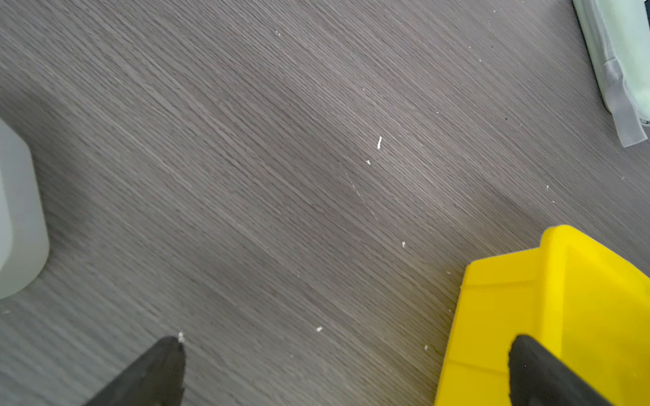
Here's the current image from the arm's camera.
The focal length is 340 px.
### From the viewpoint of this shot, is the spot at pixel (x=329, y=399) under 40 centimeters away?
yes

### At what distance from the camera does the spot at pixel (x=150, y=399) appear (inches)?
3.4

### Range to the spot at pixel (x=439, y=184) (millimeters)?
236

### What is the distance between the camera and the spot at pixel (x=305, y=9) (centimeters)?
23.6

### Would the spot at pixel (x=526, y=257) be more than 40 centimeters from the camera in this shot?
no

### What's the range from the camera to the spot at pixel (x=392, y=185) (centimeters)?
22.2

